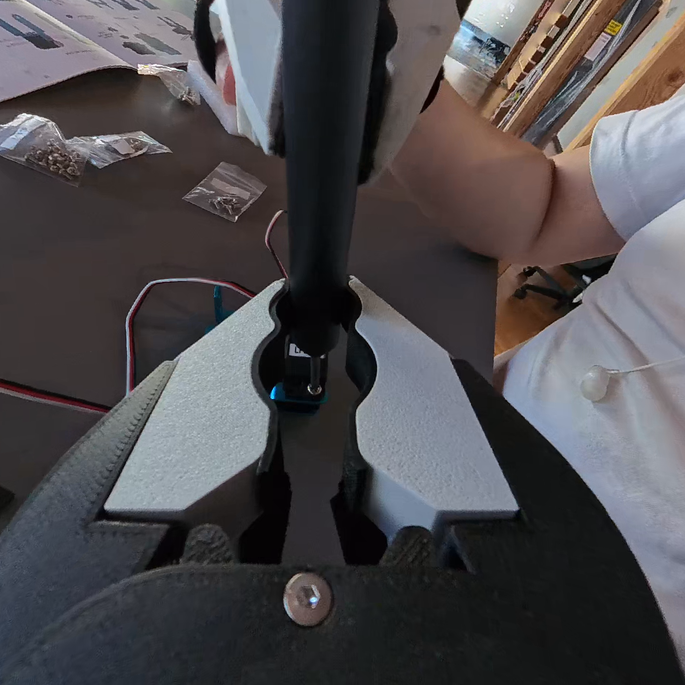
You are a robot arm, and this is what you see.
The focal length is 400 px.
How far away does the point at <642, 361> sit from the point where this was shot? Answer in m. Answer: 0.23 meters
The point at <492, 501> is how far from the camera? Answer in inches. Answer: 3 inches
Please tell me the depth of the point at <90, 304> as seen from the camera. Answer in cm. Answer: 19 centimeters
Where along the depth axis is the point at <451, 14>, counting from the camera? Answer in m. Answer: 0.11 meters
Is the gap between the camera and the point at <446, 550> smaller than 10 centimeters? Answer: Yes
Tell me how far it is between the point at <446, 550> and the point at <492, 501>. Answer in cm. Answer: 1 centimeter
